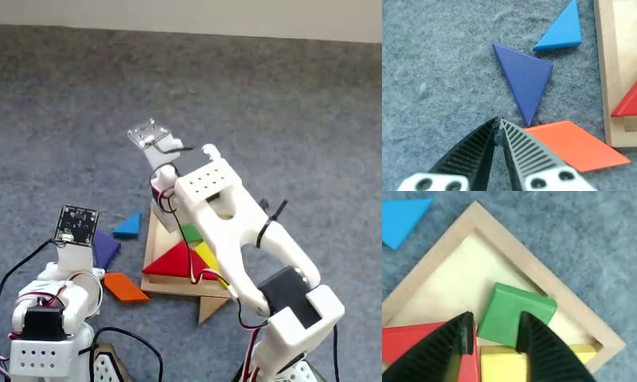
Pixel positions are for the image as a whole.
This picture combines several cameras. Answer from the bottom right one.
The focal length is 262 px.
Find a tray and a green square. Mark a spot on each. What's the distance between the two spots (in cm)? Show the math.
Tray: at (475, 209), depth ≈ 13.2 cm
Green square: at (512, 312), depth ≈ 14.5 cm
Difference across the image ≈ 5.7 cm
Depth difference = 14.5 - 13.2 = 1.3 cm
Distance = √(difference across the image² + depth difference²) = √(5.7² + 1.3²) = 5.8 cm
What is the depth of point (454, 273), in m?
0.15
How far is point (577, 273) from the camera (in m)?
0.15
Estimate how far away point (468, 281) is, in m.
0.15
